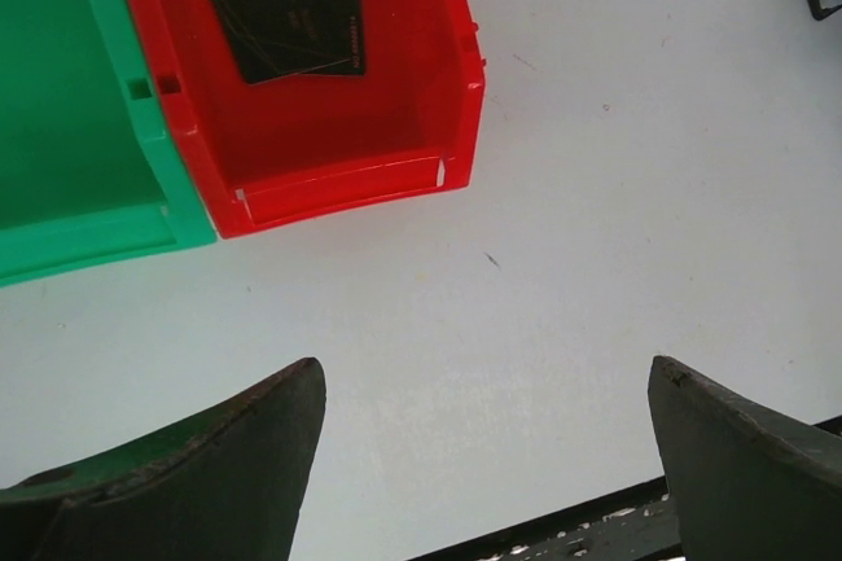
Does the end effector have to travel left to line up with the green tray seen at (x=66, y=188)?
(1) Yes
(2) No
(1) Yes
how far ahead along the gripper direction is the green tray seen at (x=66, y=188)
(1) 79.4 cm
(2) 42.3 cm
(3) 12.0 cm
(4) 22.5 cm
(3) 12.0 cm
